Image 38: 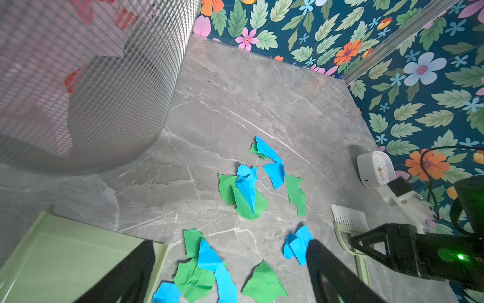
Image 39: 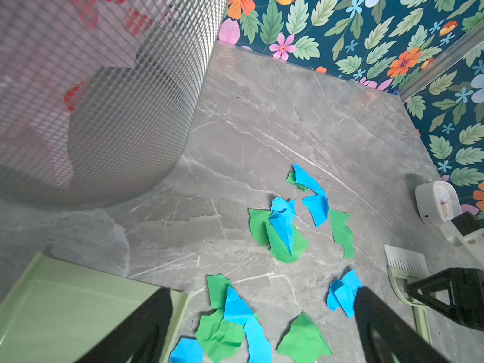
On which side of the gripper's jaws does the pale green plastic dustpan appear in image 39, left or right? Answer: left
